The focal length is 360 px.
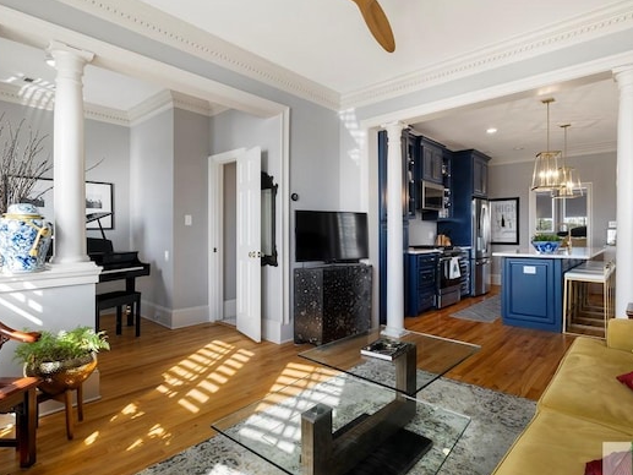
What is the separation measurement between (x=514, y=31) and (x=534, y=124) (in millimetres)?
2795

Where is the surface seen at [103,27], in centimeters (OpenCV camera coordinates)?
(-153, -152, 265)

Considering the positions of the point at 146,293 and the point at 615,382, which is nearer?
the point at 615,382

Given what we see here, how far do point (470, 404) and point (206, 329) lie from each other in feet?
10.4

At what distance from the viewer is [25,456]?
1.93 metres

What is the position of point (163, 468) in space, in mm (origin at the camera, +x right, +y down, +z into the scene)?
(-775, 1176, 1877)

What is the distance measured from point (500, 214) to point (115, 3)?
25.3 ft

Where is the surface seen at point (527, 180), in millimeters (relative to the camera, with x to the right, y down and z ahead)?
(4541, -1230, 7380)

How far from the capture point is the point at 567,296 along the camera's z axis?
4.11 metres

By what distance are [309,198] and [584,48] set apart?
2.87 m

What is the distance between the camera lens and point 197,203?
15.8 ft

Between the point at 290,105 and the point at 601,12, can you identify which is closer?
the point at 601,12

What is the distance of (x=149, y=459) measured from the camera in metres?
1.97

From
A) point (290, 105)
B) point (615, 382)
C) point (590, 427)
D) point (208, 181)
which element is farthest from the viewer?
point (208, 181)

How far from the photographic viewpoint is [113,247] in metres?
5.02

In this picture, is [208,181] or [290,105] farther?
[208,181]

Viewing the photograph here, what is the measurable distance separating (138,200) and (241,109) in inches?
96.4

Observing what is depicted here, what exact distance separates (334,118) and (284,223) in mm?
1572

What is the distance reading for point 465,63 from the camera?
11.0 feet

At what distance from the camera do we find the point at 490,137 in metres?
5.93

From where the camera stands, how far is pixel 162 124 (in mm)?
4731

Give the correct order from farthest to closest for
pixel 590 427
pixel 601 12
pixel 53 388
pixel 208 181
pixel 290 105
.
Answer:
pixel 208 181 → pixel 290 105 → pixel 601 12 → pixel 53 388 → pixel 590 427

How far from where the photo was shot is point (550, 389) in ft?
5.41
